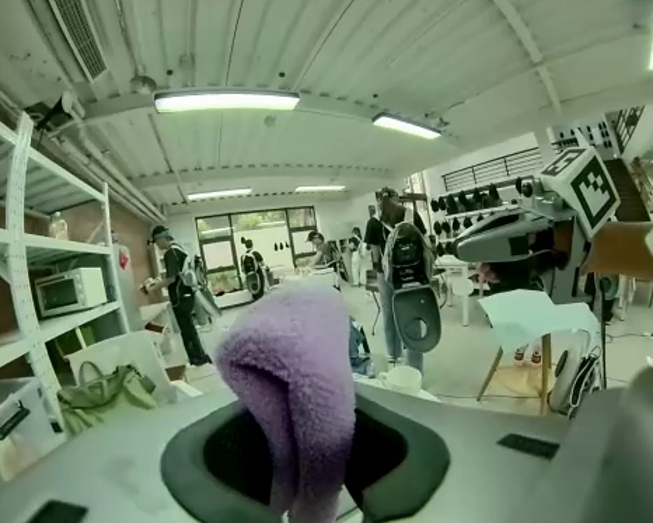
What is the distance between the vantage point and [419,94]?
2.23m

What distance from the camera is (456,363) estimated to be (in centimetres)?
169.2

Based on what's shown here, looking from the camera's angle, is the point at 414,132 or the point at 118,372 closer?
the point at 118,372

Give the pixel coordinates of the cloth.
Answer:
(296, 396)

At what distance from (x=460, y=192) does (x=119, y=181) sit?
17.347 ft

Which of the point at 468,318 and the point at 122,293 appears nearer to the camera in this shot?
the point at 122,293

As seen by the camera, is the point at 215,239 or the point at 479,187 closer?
the point at 479,187

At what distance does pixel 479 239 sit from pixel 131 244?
4439 mm

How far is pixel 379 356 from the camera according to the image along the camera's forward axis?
4.137ft

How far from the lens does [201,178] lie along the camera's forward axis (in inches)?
125.23

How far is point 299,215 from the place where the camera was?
536.8 cm

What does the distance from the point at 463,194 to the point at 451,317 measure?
2153mm

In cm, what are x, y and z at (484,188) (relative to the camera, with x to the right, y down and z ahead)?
(260.5, -121.0, 307.9)

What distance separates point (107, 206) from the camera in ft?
3.70

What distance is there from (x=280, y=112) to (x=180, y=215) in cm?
374.0

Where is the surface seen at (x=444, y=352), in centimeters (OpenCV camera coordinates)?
(121.0, 88.8, 191.6)

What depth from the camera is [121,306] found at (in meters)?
1.17

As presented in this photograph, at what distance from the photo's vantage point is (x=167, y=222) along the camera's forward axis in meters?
4.28
